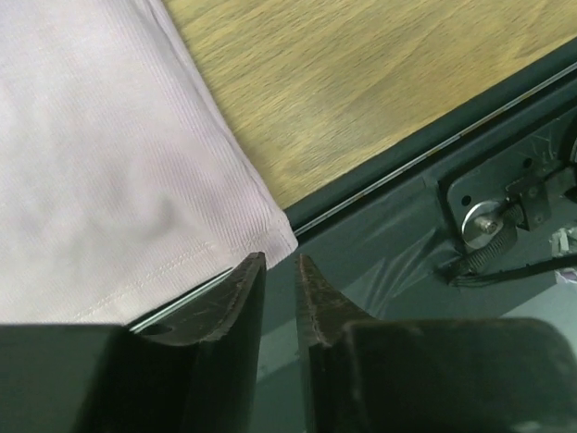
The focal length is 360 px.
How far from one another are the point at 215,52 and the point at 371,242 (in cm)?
12.6

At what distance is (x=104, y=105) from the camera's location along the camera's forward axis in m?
0.153

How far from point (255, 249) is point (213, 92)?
3.09 inches

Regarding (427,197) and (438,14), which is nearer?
(438,14)

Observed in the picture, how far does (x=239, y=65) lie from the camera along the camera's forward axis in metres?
0.159

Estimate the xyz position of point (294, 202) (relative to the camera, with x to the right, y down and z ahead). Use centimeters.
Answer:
(0.3, -0.7, 18.6)

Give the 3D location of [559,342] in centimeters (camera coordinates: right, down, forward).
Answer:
(2.6, 1.2, 3.3)

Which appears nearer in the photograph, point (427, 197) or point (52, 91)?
point (52, 91)

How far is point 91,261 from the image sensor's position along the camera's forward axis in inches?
6.89

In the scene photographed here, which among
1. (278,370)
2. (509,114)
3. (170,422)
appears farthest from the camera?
(278,370)

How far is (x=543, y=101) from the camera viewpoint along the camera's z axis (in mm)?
196

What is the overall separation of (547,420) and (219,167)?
0.158 metres

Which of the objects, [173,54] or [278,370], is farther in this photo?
[278,370]

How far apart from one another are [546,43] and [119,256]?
24.2 centimetres

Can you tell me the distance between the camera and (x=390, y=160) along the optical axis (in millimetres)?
192

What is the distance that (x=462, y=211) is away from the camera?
0.204m

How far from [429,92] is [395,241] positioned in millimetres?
82

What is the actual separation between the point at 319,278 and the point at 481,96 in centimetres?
14.5

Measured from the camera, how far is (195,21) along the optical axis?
0.490 ft

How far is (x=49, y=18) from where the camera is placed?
0.138 m

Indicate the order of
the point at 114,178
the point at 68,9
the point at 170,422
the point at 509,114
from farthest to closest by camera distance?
the point at 509,114
the point at 114,178
the point at 68,9
the point at 170,422

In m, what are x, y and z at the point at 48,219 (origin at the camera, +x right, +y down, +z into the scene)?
(-0.109, 0.001, 0.164)

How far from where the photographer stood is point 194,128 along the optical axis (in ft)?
0.536
